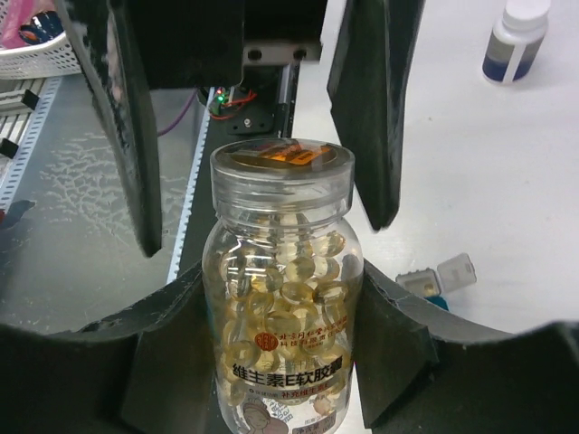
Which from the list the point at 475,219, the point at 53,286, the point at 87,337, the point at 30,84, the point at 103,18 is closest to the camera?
the point at 87,337

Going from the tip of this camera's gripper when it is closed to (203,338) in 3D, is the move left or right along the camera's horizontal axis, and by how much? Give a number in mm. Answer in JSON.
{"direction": "left", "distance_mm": 25}

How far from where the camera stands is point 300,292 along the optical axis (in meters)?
0.096

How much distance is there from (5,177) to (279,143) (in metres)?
0.702

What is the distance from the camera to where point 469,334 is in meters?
0.064

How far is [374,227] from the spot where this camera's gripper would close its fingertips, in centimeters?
4.6

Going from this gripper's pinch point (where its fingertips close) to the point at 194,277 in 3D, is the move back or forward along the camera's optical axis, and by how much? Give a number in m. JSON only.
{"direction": "back", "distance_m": 0.037}

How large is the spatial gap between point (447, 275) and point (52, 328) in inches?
19.17

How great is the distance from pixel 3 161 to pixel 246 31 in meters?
0.689

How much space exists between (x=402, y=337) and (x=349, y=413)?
1.010 ft

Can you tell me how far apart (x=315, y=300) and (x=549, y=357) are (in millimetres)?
63

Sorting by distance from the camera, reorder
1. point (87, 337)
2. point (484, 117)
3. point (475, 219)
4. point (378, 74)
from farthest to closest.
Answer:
point (484, 117) > point (475, 219) > point (378, 74) > point (87, 337)

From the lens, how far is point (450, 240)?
0.366 meters

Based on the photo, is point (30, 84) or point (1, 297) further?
point (30, 84)

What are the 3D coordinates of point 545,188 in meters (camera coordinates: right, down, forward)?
(0.262, -0.030, 0.359)

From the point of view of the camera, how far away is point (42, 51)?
589mm

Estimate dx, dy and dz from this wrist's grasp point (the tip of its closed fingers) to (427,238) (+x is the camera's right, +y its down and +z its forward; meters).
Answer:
(0.148, 0.004, 0.224)

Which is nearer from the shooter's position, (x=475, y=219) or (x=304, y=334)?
(x=304, y=334)

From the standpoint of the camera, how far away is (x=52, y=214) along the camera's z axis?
54.0 cm

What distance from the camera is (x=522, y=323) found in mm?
322

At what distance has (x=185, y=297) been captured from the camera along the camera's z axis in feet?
0.311

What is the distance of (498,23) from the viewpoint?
1.199 feet

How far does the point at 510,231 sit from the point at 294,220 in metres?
0.350

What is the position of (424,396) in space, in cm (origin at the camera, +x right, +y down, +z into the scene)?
(2.5, 3.3, 6.5)

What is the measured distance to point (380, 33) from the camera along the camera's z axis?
102 mm

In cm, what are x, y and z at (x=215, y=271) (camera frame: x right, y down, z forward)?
(-2.1, 1.5, 10.0)

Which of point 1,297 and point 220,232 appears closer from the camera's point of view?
point 220,232
